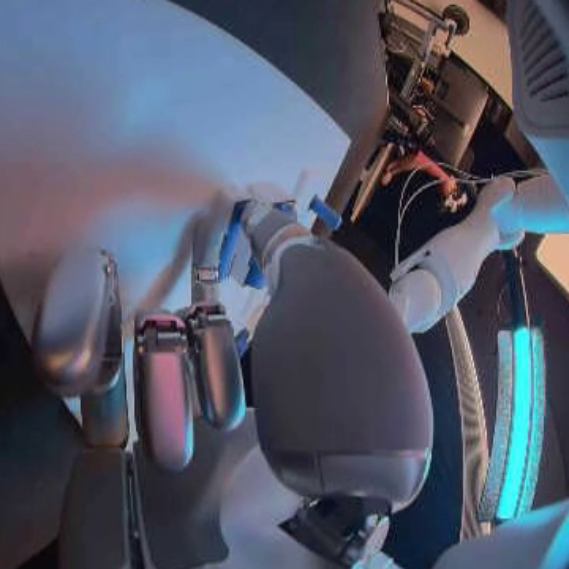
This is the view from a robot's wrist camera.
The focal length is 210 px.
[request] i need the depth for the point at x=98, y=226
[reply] 6.2 cm.
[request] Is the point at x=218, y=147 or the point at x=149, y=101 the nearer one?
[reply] The point at x=149, y=101.
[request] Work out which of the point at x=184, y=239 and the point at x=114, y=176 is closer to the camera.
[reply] The point at x=114, y=176.
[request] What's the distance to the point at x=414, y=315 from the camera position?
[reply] 32.7 cm.
